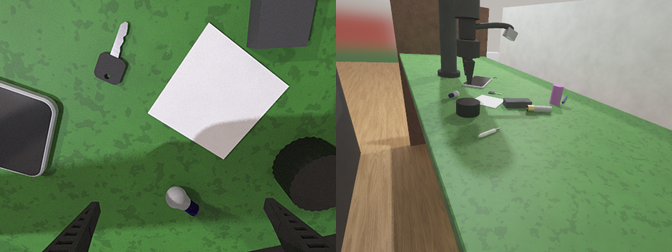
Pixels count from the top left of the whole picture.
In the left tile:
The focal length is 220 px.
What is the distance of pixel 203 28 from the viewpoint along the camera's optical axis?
0.496ft

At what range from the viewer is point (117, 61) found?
155mm

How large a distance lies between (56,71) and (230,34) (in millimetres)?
128

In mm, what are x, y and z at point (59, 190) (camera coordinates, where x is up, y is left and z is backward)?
(-61, 101, -204)

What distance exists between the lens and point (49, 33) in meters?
0.150

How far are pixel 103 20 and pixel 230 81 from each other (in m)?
0.100

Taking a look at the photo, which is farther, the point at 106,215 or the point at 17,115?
the point at 106,215

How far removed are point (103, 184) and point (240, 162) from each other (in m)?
0.127

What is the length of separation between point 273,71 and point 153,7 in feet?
0.325

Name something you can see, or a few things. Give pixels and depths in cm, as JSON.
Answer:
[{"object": "key", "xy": [112, 60], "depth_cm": 15.5}, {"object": "cap", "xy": [307, 173], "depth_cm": 16.7}, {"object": "tile", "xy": [216, 93], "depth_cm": 16.8}, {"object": "bulb", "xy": [181, 200], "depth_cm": 19.0}]

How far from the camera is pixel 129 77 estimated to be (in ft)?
0.536

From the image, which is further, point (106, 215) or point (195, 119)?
point (106, 215)

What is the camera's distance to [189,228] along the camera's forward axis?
0.748ft

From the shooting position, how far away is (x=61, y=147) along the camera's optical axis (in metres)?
0.186

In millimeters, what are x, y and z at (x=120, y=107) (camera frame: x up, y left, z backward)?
(14, 37, -173)

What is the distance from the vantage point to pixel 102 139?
184mm

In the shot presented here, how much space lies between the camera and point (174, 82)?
16.3 cm
